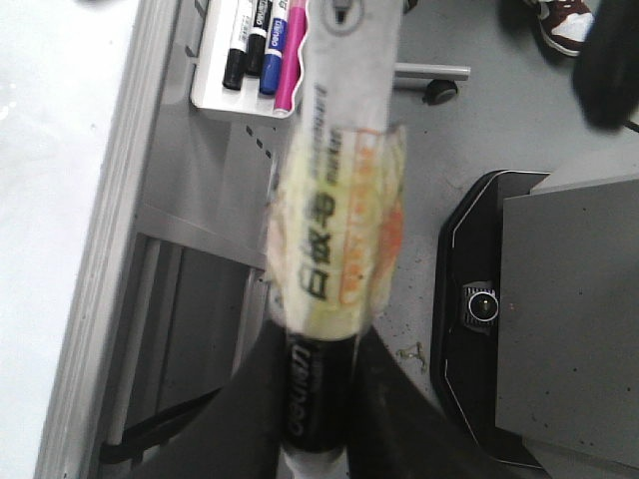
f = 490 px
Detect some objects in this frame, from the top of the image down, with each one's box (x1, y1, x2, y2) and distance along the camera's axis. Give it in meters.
pink marker: [275, 0, 307, 113]; 0.409 m
blue marker: [260, 0, 290, 96]; 0.403 m
black marker: [247, 0, 273, 77]; 0.408 m
black marker: [223, 0, 253, 90]; 0.407 m
white plastic tray: [191, 0, 299, 124]; 0.399 m

